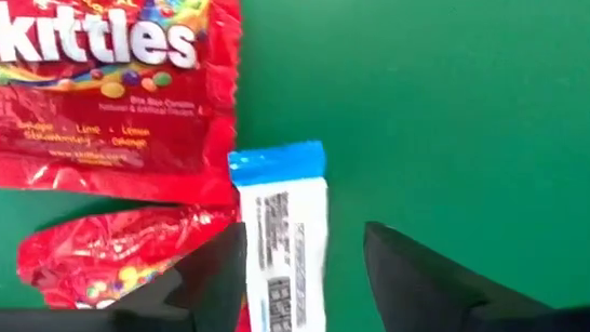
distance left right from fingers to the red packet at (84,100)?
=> left 2.5 inches
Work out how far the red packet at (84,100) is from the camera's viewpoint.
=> 3.9 inches
